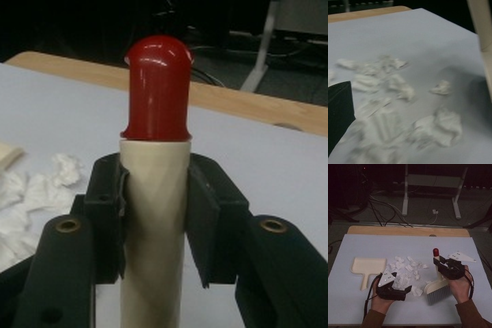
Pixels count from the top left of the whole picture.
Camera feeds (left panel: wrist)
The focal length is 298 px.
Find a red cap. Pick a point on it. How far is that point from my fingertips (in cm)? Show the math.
Where the fingertips would meet: pixel (147, 180), depth ~ 11.2 cm
Red cap: pixel (159, 89), depth ~ 8.5 cm
Ahead = object depth - fingertip depth = 8.5 - 11.2 = -2.7 cm
Right of the fingertips ~ 0.1 cm
Down from the fingertips ~ -2.8 cm
Total distance = sqrt(ahead**2 + right**2 + down**2) = sqrt((-2.7)**2 + 0.1**2 + (-2.8)**2) = 3.9 cm
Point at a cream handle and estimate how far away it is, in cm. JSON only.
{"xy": [156, 239], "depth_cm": 9.1}
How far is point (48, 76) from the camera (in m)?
0.518
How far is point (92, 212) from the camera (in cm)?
7.5
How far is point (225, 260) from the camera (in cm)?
7.6
